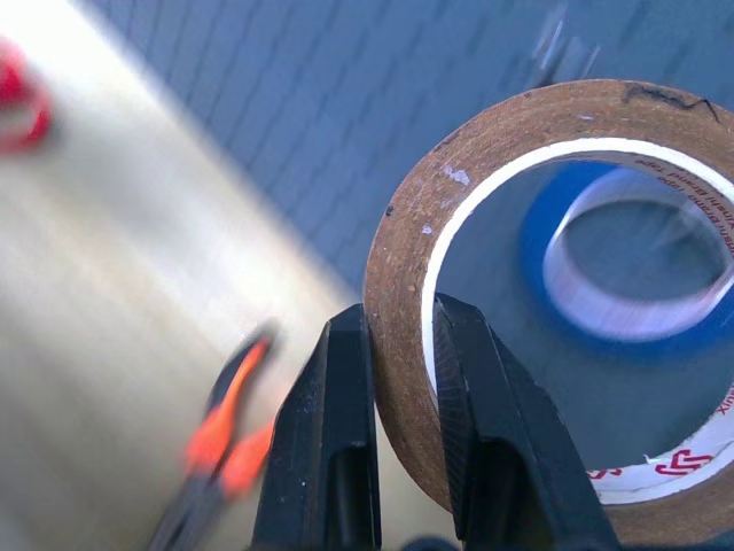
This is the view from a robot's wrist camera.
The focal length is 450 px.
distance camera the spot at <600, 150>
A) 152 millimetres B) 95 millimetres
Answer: B)
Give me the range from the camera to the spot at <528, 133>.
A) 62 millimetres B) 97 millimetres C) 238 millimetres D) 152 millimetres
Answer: B)
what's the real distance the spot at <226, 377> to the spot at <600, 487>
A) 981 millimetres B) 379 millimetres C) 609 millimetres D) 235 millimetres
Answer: D)
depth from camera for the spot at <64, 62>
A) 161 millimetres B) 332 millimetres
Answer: B)
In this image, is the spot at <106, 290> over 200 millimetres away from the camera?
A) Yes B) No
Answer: A)
